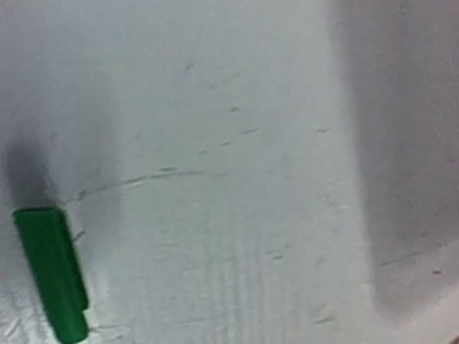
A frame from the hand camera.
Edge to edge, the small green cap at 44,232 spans 1.2cm.
